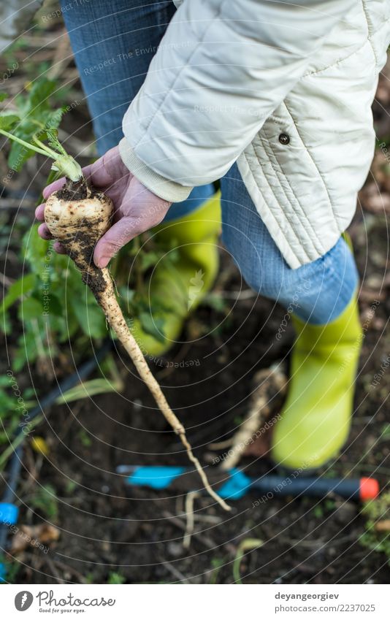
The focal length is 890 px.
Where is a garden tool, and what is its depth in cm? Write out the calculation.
Location: (247, 483)
Edge pixels: (116, 469), (377, 491)
Apparent span = √((377 - 116)² + (491 - 469)²) = 262 px
Real span ≈ 38.0 cm
Depth = focal length × real span / apparent span = 890 × 38.0 / 262 = 129.1 cm
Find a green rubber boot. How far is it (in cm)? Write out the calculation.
Location: (318, 392)
Edge pixels: (298, 468), (353, 296)
Apparent span = √((353 - 298)² + (468 - 296)²) = 181 px
Real span ≈ 27.1 cm
Depth = focal length × real span / apparent span = 890 × 27.1 / 181 = 133.3 cm
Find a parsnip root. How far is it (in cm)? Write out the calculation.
Location: (79, 243)
Edge pixels: (65, 185), (226, 509)
Apparent span = √((226 - 65)² + (509 - 185)²) = 362 px
Real span ≈ 40.0 cm
Depth = focal length × real span / apparent span = 890 × 40.0 / 362 = 98.3 cm
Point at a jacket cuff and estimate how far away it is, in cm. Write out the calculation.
Location: (152, 176)
Edge pixels: (118, 147), (185, 199)
Apparent span = √((185 - 118)² + (199 - 147)²) = 85 px
Real span ≈ 8.9 cm
Depth = focal length × real span / apparent span = 890 × 8.9 / 85 = 93.2 cm
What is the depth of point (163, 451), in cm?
135.5
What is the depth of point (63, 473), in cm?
131.7
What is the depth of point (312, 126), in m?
0.976
